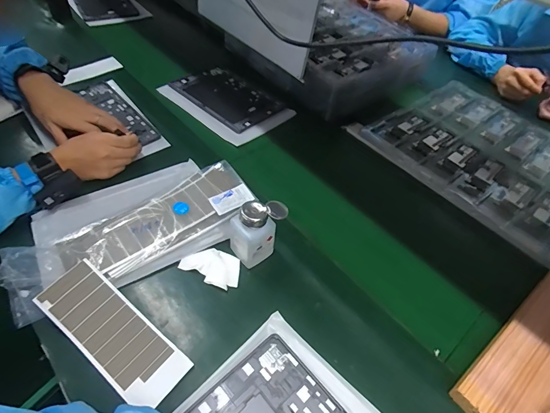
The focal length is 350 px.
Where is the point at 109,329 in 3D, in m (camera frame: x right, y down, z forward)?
(-0.224, 0.167, 0.468)

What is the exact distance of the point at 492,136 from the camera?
0.843 metres

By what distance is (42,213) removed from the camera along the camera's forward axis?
58.4 centimetres

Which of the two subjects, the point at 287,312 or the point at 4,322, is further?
the point at 4,322

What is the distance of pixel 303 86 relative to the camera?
84.9 cm

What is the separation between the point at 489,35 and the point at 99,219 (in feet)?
4.035

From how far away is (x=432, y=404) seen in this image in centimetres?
44.1

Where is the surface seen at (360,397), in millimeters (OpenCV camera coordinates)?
(109, 242, 438)

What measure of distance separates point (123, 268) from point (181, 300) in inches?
3.89

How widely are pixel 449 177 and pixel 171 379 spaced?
0.635 metres

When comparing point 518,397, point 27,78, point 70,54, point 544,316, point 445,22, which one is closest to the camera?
point 518,397

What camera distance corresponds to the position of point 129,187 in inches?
24.25

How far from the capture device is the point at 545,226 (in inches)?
26.19

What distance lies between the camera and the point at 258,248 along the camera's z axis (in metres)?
0.517

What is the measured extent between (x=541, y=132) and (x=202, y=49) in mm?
1530

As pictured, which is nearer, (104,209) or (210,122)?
(104,209)

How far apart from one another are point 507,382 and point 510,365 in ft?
0.084

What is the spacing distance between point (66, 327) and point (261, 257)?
28.0 centimetres

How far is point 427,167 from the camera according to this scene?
0.734m

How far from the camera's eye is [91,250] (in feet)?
1.626

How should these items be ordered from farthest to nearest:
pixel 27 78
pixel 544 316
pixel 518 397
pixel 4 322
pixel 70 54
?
1. pixel 70 54
2. pixel 4 322
3. pixel 27 78
4. pixel 544 316
5. pixel 518 397

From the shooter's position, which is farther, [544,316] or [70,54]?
[70,54]

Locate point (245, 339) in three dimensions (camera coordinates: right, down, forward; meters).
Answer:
(-0.040, 0.180, 0.470)
